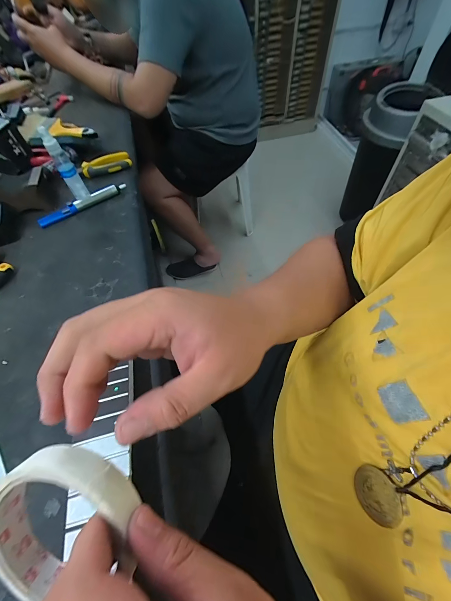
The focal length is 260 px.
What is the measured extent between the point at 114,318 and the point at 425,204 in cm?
28.3

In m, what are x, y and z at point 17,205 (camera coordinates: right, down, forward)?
(-0.415, -0.189, 0.511)

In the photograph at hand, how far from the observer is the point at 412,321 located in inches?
8.39

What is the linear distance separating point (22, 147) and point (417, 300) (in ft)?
2.649

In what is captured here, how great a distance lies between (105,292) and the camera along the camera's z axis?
40.2 centimetres

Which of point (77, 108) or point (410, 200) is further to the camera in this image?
point (77, 108)

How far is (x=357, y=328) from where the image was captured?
274 millimetres

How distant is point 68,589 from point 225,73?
123.4 cm

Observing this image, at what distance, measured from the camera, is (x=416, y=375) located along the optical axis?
7.81 inches

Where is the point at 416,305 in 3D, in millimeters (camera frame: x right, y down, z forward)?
(158, 5, 212)

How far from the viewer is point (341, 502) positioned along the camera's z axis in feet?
0.815

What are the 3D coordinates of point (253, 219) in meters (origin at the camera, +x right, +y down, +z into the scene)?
(0.180, -0.518, 1.642)

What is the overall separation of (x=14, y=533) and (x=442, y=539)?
277mm

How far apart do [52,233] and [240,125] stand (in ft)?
2.869

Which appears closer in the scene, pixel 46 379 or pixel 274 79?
pixel 46 379

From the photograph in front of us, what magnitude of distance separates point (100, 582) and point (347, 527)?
0.757ft

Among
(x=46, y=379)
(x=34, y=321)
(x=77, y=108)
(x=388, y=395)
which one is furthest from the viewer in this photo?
(x=77, y=108)

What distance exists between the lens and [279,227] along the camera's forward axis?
1.753m

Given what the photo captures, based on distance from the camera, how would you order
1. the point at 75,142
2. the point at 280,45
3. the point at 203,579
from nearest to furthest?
the point at 203,579 → the point at 75,142 → the point at 280,45

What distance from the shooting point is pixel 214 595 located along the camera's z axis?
11.6 centimetres

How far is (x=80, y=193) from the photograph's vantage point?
20.64 inches

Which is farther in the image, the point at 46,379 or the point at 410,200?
the point at 410,200

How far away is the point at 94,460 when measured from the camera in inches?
5.69
